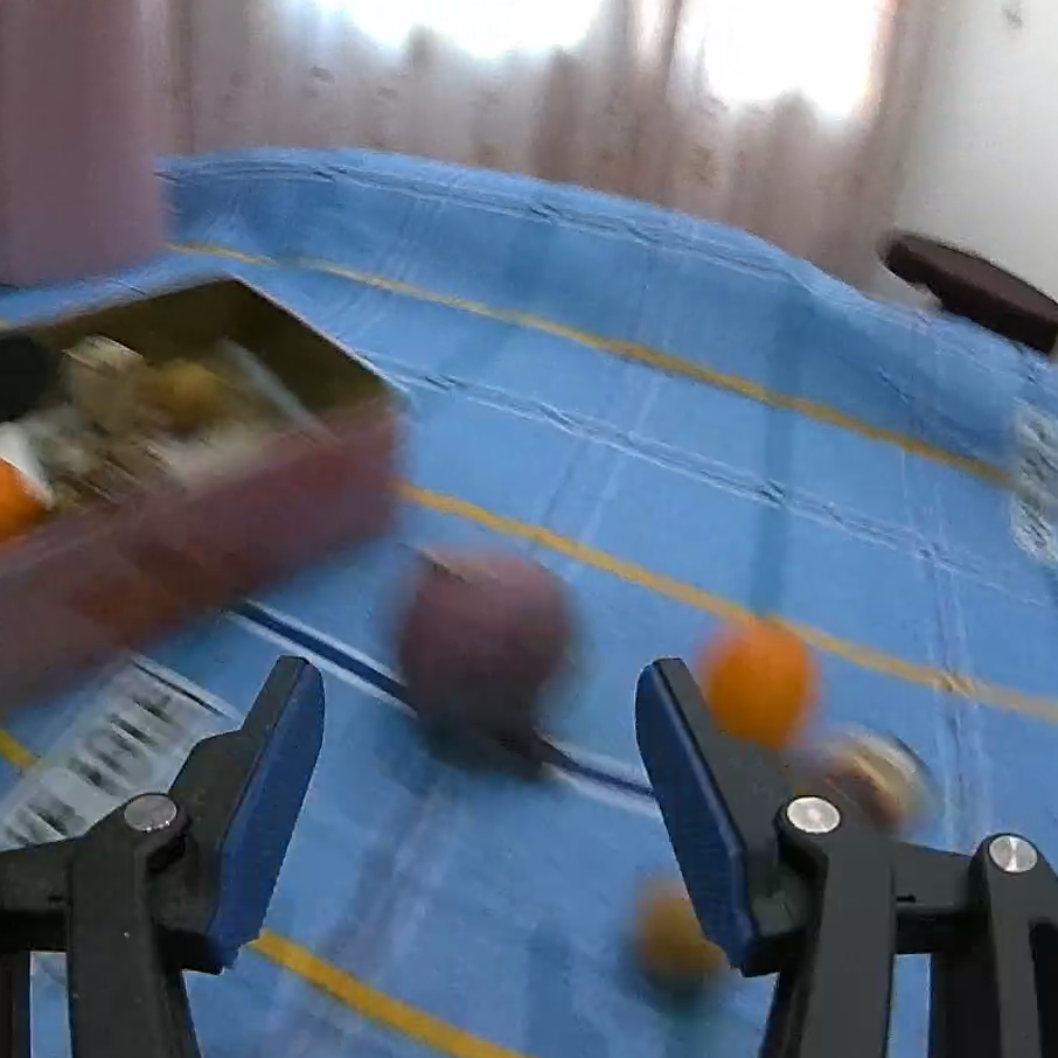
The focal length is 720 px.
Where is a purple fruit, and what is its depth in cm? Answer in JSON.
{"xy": [486, 637], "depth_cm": 15.5}
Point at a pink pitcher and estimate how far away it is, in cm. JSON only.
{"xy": [60, 123], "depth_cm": 34.8}
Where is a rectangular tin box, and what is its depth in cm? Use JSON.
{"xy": [282, 456], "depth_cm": 19.7}
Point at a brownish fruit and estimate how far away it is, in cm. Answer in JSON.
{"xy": [871, 771], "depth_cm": 14.3}
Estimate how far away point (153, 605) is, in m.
0.189
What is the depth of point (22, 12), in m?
0.295
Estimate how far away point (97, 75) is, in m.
0.345
